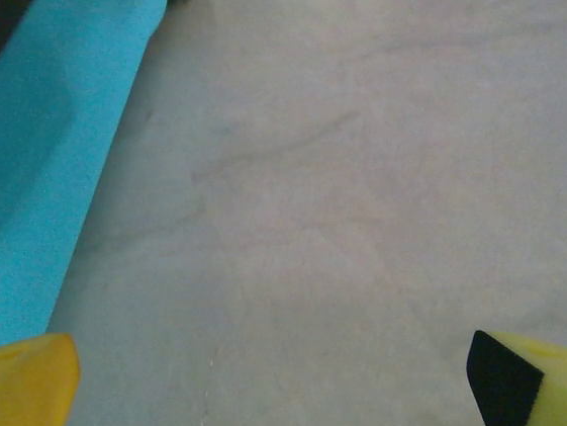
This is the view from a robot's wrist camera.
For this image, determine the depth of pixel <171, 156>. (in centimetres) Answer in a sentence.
Pixel <171, 156> sits 21.7cm from the camera.
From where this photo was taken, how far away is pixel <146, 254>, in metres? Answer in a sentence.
Pixel <146, 254> appears at a camera distance of 0.182m.
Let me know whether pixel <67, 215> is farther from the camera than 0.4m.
no
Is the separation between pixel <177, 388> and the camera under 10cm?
no
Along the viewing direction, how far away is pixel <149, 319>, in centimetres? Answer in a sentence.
In camera coordinates, pixel <149, 319> has a depth of 16.4cm.
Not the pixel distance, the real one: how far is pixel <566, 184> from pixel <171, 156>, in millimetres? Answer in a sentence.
The direct distance between pixel <566, 184> and pixel <171, 156> works out to 188mm.
